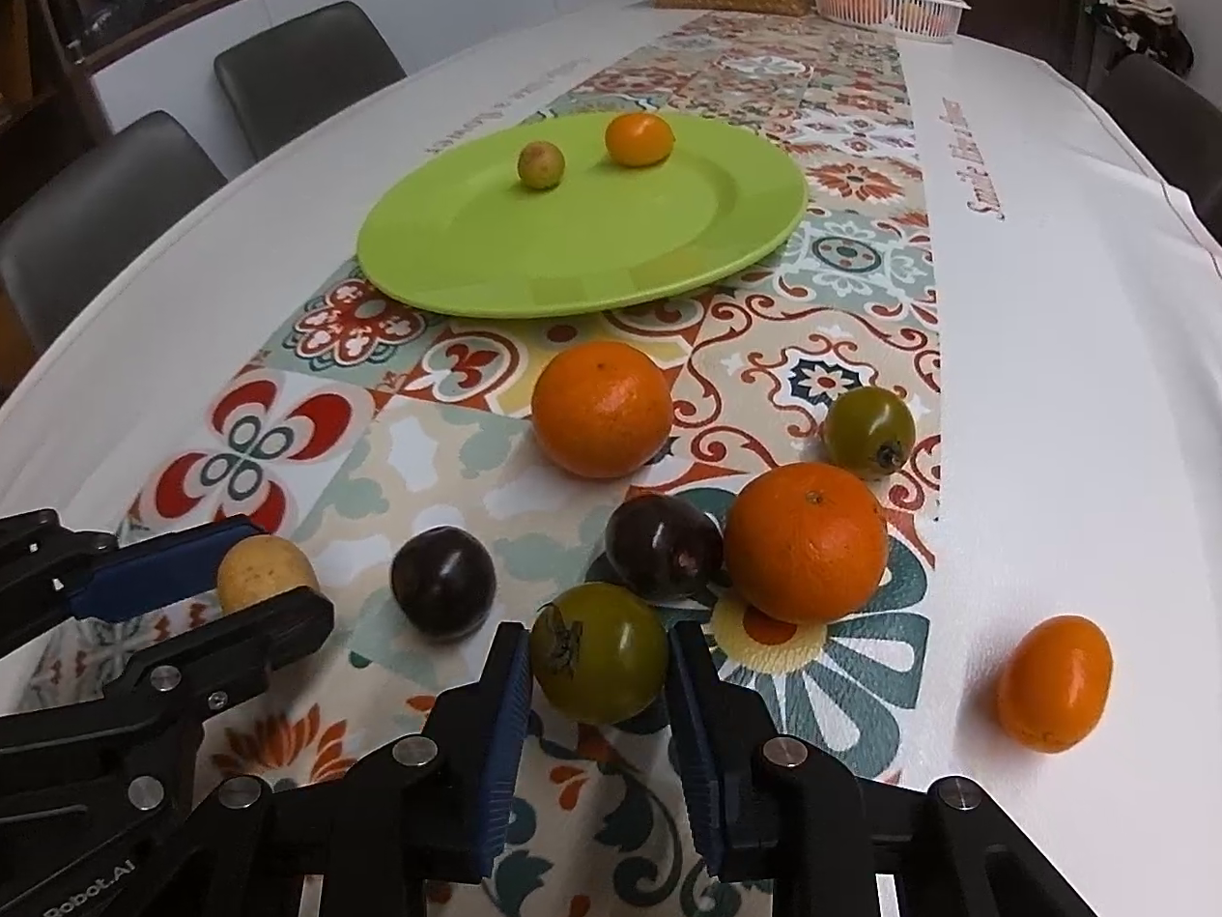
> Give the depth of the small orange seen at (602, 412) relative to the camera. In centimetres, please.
15.5
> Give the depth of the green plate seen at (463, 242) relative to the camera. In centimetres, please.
26.8
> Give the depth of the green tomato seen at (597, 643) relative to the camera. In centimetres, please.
10.6
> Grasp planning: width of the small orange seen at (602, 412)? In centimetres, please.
3.8
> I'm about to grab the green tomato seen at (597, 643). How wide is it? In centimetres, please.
2.6
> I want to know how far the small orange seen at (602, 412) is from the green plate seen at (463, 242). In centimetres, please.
16.3
